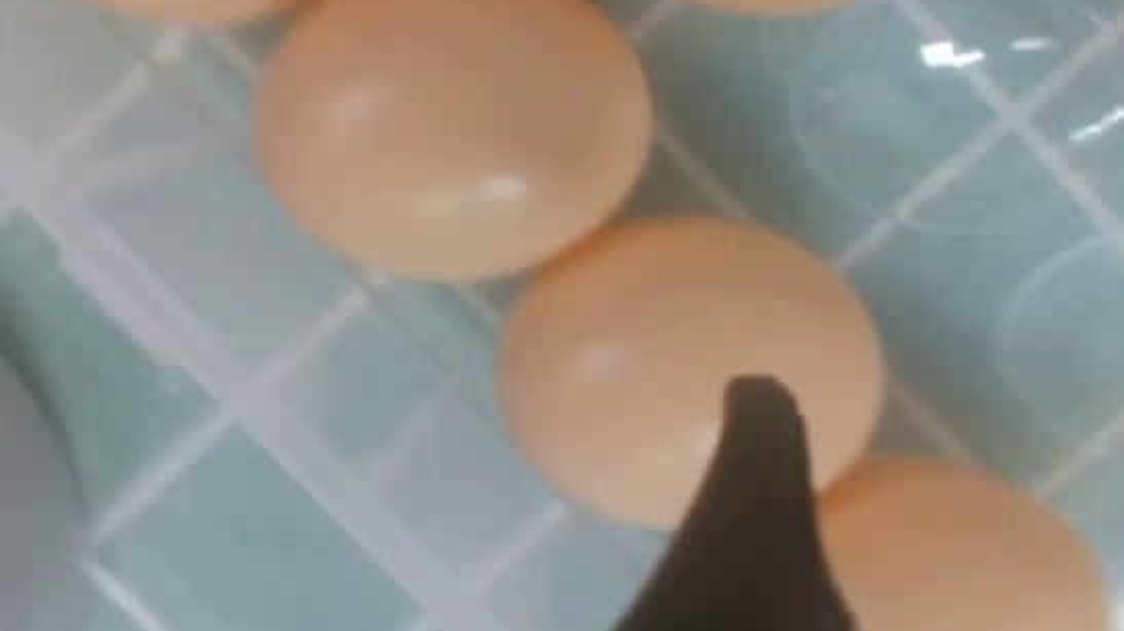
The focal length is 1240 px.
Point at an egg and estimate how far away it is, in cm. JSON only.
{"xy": [455, 120], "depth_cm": 15.4}
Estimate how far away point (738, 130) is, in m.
0.19
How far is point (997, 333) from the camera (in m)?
0.19
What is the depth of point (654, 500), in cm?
15.8
